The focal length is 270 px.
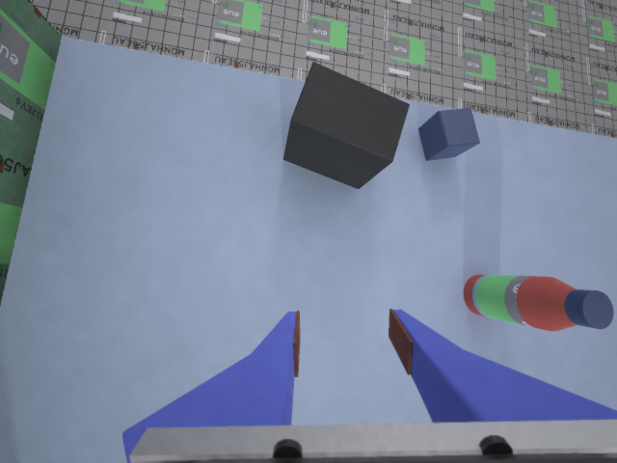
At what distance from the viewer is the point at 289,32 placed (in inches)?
42.80

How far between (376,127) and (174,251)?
0.229 meters

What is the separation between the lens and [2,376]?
24.0 centimetres

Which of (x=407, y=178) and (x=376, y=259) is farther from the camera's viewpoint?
(x=407, y=178)

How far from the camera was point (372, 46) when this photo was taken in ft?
3.751

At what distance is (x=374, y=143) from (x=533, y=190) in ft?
0.911

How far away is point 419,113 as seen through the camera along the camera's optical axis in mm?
347

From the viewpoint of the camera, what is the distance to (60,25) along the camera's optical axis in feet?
3.092

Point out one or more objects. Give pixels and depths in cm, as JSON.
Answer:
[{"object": "bottle", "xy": [537, 302], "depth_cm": 24.0}, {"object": "cube", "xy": [448, 134], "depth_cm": 30.0}, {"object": "block", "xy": [343, 127], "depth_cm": 22.9}]

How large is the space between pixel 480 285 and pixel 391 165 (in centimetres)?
17.1

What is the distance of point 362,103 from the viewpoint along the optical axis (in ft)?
0.772

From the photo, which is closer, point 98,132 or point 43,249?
point 43,249

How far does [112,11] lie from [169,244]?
3.985 feet

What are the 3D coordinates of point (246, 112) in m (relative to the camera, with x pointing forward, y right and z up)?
(0.309, -0.071, 0.136)

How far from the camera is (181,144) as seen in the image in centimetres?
29.2

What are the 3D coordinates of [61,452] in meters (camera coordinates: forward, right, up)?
(0.240, -0.220, -0.197)

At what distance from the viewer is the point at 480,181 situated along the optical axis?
0.349 meters
